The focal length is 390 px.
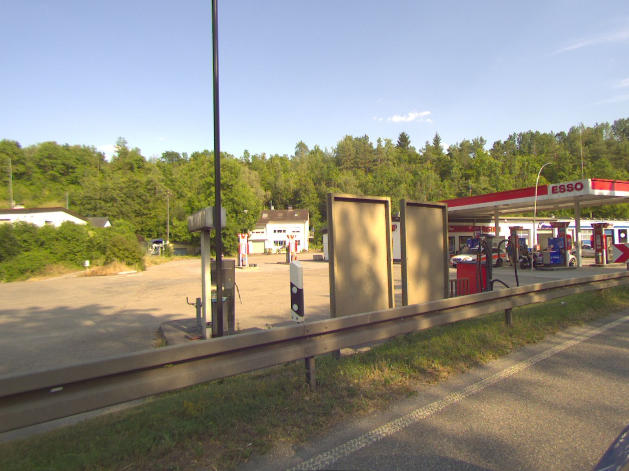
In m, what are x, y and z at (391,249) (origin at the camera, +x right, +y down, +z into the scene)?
(1.18, 0.20, 5.92)

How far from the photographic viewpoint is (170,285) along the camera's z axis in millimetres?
19200

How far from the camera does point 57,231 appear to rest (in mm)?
40840

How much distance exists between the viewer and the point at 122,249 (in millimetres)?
35475

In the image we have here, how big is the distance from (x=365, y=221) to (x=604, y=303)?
5997 millimetres

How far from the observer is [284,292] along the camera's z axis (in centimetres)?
1598

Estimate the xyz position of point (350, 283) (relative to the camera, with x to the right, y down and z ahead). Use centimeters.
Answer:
(50, 65, 541)

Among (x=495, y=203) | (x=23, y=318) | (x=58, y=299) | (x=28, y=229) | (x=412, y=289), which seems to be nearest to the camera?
(x=412, y=289)

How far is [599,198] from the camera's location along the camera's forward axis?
26497 mm

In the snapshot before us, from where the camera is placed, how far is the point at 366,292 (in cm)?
1515

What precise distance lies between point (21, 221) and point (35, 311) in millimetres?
34909

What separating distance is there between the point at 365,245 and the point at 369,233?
192mm

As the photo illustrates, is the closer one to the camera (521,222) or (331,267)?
(331,267)

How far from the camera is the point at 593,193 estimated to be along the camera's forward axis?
2525cm

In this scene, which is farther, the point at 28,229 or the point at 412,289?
the point at 28,229

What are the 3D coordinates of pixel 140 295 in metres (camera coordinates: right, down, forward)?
(-6.85, 2.29, 15.67)

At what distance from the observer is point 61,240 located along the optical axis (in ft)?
133

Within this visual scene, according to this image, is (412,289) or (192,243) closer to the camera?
(412,289)

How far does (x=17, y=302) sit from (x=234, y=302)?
8.08 meters

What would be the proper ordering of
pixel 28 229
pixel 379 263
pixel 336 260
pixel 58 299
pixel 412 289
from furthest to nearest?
pixel 28 229 > pixel 58 299 > pixel 412 289 > pixel 379 263 > pixel 336 260

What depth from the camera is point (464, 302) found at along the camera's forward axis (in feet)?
40.1

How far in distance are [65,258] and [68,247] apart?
3.89 feet

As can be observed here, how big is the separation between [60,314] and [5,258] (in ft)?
109
